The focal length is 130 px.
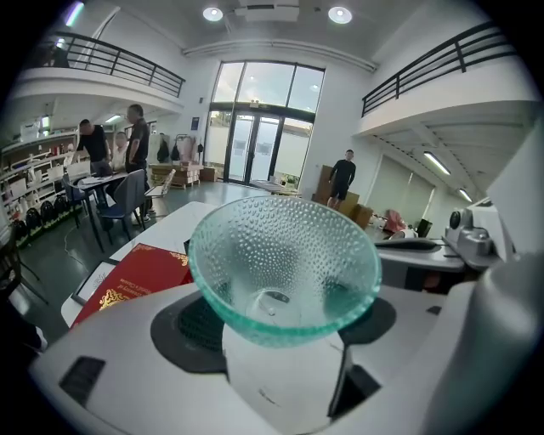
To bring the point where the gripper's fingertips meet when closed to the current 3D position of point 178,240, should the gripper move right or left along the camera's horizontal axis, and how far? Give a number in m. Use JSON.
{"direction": "left", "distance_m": 0.310}

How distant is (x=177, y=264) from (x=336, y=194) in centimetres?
357.9

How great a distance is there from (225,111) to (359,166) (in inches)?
180.30

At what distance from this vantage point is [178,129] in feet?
10.604

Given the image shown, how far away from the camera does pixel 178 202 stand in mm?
2185

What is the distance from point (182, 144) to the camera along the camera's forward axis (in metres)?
3.344

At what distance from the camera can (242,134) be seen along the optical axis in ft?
11.772

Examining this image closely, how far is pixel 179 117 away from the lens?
3090mm

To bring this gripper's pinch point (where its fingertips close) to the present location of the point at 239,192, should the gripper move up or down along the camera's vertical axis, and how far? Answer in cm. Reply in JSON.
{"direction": "up", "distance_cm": 73.1}

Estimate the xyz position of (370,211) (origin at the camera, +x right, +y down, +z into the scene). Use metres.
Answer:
(2.952, -0.163, 3.386)

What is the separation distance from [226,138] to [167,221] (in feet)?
13.880

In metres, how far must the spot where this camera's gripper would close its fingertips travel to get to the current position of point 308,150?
3.951

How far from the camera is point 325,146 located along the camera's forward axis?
328.1 cm

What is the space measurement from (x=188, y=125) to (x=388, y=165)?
21.971 ft

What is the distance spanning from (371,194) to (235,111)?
17.094 ft

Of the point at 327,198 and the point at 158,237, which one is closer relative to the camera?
the point at 158,237

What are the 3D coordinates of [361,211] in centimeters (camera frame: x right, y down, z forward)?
(265.7, -16.1, 343.1)

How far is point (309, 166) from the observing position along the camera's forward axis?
3.521m

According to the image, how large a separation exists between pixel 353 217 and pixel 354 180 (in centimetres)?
115.5

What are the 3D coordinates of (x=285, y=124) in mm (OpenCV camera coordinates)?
(357, -2844, 3418)

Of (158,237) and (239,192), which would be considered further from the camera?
(239,192)

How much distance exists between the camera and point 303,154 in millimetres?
3684

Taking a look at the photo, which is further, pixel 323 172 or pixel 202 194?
pixel 323 172

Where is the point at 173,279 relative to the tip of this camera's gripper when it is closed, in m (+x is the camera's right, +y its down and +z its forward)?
(-0.198, 0.066, 0.084)

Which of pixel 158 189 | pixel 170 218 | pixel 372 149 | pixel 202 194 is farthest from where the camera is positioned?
pixel 372 149

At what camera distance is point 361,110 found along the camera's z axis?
2714 mm

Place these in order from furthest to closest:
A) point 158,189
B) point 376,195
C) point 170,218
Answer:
point 376,195 > point 158,189 > point 170,218
